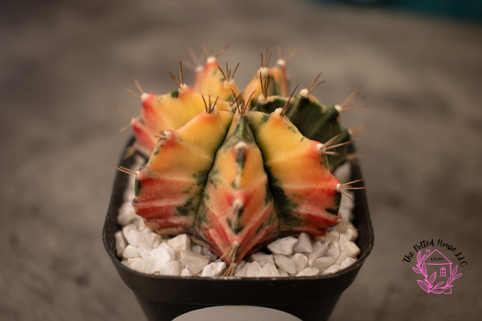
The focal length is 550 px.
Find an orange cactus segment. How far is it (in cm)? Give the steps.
Position in the image: (236, 196)
Opposite edges: (230, 262), (242, 115)
Size in pixels = sqrt((242 - 230)**2 + (262 - 115)**2) = 147 px
Real size ~ 3.3 cm
Distance = focal length * real size / size in pixels = 550 * 3.3 / 147 = 12.3 cm
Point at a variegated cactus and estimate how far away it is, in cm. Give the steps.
Position in the image: (240, 160)
Opposite edges: (132, 172), (346, 156)
Size in pixels = sqrt((346 - 132)**2 + (172 - 156)**2) = 215 px
Real size ~ 4.9 cm
Distance = focal length * real size / size in pixels = 550 * 4.9 / 215 = 12.5 cm
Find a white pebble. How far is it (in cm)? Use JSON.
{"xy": [193, 261], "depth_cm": 13.4}
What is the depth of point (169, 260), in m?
0.133
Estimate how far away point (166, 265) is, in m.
0.131
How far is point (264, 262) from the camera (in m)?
0.136
